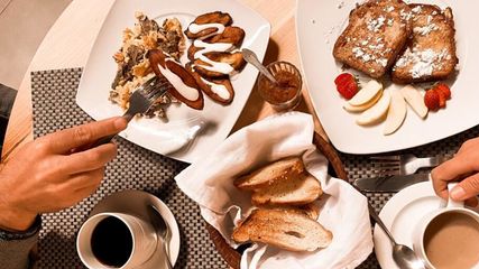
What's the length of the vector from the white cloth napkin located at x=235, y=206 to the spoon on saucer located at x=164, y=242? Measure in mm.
112
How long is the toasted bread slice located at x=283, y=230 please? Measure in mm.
117
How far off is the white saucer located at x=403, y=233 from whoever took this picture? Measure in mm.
1043
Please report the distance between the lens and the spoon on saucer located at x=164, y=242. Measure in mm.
1085
